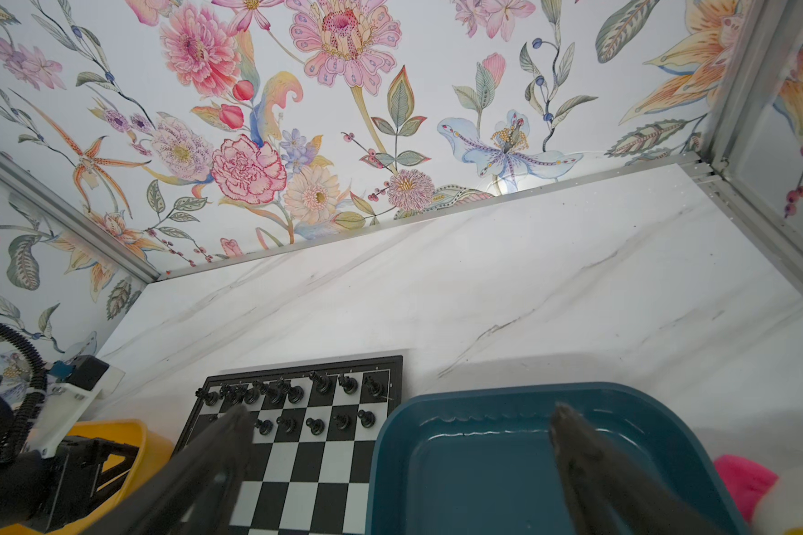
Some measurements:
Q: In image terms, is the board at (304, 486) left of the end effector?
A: yes
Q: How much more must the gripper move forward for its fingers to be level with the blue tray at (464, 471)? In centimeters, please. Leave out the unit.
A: 11
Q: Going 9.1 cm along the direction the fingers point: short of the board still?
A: yes
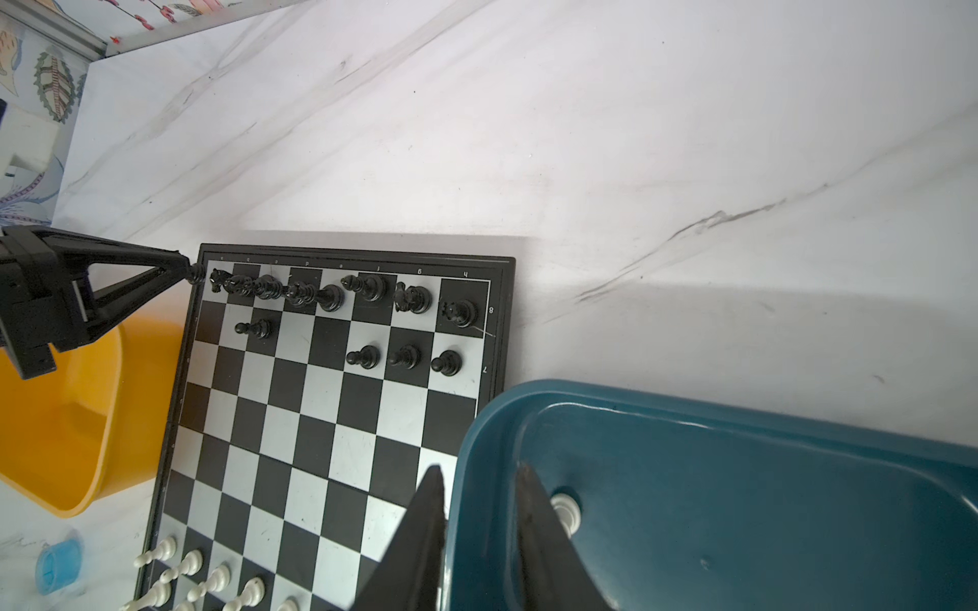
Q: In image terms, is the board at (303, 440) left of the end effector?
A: yes
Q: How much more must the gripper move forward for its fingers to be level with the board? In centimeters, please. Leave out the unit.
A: 12
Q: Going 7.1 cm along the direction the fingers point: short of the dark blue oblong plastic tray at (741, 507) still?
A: no
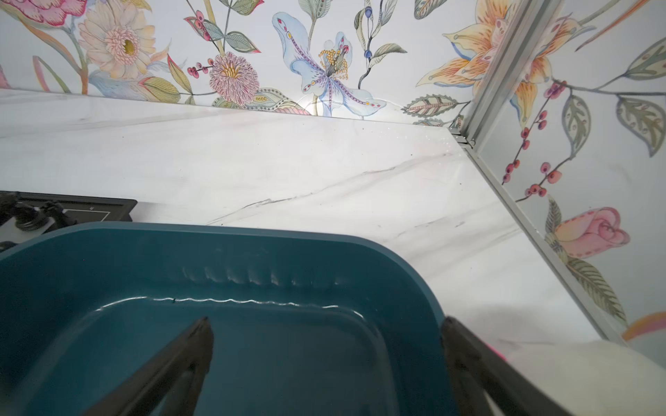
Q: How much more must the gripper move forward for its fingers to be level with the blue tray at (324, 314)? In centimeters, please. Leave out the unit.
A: 6
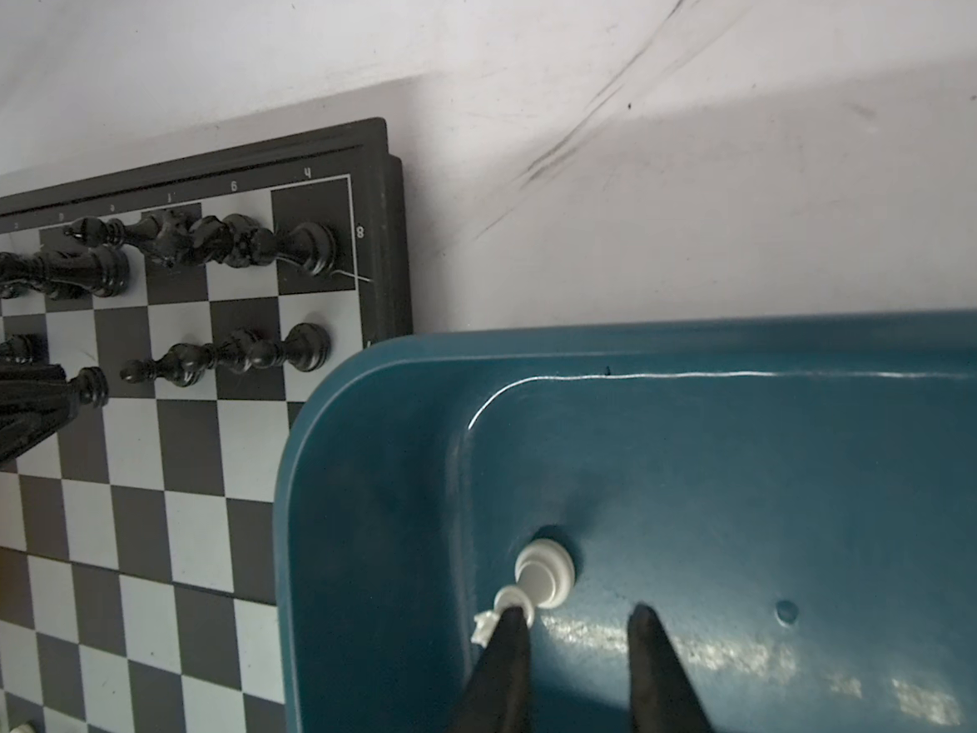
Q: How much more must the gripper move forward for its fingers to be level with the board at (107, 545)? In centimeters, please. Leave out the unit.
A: 12
